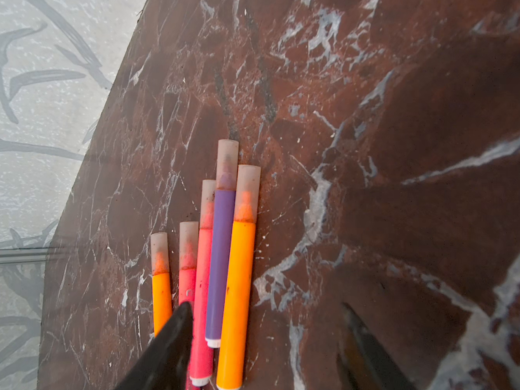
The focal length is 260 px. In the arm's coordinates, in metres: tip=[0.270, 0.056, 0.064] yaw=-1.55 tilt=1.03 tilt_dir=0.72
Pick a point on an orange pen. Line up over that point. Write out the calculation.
Orange pen: at (247, 182)
Spot straight below the gripper: (338, 292)
Gap right in the image ≈ -0.055 m
Gap up in the image ≈ 0.058 m
Image right, in the arm's axes = (cos(yaw), sin(yaw)) = (cos(-1.55), sin(-1.55)) = (0.021, -1.000)
Image up, in the arm's axes = (-sin(yaw), cos(yaw)) = (1.000, 0.021)
Move = gap right × image right + gap up × image up = -0.055 × (0.021, -1.000) + 0.058 × (1.000, 0.021) = (0.057, 0.056) m
New position = tip + move = (0.270, 0.056) + (0.057, 0.056) = (0.327, 0.112) m
Distance to move = √(0.057² + 0.056²) = 0.080 m
Lined up before the move (within 0.02 m)? 0.080 ≥ 0.02, so no
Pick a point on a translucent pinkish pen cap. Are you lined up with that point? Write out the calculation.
Translucent pinkish pen cap: at (188, 227)
Spot straight below the gripper: (338, 292)
Gap right in the image ≈ -0.129 m
Gap up in the image ≈ 0.033 m
Image right, in the arm's axes = (cos(yaw), sin(yaw)) = (cos(-1.55), sin(-1.55)) = (0.021, -1.000)
Image up, in the arm's axes = (-sin(yaw), cos(yaw)) = (1.000, 0.021)
Move = gap right × image right + gap up × image up = -0.129 × (0.021, -1.000) + 0.033 × (1.000, 0.021) = (0.030, 0.130) m
New position = tip + move = (0.270, 0.056) + (0.030, 0.130) = (0.300, 0.186) m
Distance to move = √(0.030² + 0.130²) = 0.133 m
Lined up (within 0.02 m)? 0.133 ≥ 0.02, so no
